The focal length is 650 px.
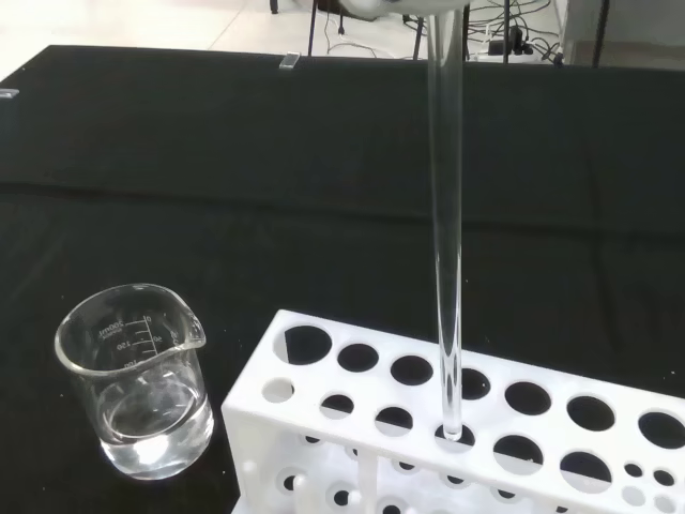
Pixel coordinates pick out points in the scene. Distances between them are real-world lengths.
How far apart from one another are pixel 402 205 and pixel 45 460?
347mm

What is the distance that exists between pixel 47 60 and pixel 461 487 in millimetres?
774

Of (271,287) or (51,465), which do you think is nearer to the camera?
(51,465)

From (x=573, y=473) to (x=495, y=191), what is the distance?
11.41 inches

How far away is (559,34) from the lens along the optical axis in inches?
105.43

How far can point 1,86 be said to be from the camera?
2.644 ft

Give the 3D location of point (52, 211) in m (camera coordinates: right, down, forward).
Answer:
(-0.265, -0.042, 0.597)

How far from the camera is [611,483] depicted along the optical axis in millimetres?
281

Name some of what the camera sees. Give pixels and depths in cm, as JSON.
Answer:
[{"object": "white test tube rack", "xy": [513, 429], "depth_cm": 29.9}]

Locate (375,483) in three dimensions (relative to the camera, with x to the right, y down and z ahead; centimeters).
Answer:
(1.4, 10.9, 31.6)

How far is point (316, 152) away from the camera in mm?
665

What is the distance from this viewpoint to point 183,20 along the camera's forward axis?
2.85m

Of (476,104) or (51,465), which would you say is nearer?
(51,465)

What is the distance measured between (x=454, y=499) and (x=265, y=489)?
10.4cm

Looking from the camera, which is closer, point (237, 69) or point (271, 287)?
point (271, 287)

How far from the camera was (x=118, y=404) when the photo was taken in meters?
0.35

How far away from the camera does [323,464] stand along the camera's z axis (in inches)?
15.16

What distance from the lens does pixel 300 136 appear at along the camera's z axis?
0.69 metres
